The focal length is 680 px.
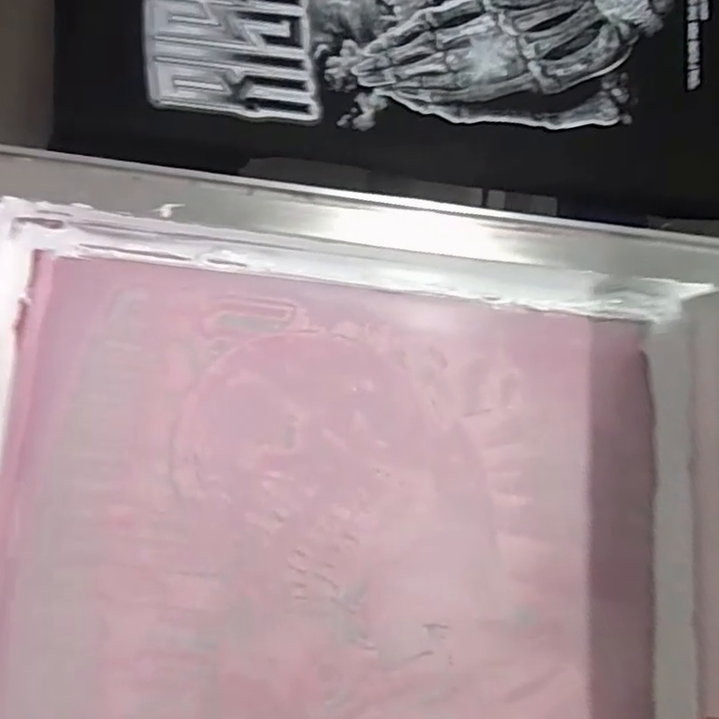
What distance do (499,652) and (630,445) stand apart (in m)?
0.173

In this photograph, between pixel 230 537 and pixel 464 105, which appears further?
pixel 464 105

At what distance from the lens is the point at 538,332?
0.527 m

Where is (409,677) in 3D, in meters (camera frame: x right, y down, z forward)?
(0.029, 0.208, 0.484)

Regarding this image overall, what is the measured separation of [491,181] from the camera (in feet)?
1.880

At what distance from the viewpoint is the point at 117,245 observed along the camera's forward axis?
0.476 metres

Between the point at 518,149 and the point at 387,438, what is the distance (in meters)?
0.261

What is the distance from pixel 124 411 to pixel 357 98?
0.307m

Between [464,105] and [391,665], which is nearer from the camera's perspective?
[391,665]

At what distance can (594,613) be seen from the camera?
509 millimetres

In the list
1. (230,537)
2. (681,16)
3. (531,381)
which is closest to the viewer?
(230,537)

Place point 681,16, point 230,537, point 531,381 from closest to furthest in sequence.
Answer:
point 230,537 < point 531,381 < point 681,16

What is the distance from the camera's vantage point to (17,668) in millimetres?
438

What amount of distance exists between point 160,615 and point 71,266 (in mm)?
252

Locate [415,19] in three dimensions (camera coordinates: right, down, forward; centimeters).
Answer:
(4.6, -28.7, 55.2)

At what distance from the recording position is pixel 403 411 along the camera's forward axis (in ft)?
1.644

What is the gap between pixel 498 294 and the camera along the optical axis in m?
0.520

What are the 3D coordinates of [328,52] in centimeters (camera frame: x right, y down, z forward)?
(-2.6, -25.6, 53.8)

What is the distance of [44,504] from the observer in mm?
449

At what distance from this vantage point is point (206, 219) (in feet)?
1.531

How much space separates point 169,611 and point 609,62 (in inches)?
21.39

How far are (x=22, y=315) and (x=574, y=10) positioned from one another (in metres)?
0.511
